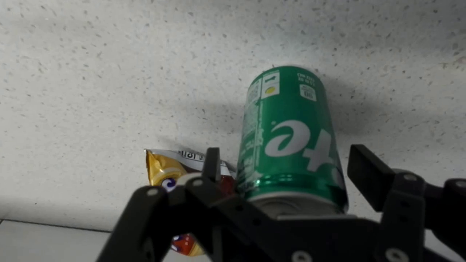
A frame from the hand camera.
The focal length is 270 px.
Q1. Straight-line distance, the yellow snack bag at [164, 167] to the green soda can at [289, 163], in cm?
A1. 12.8 cm

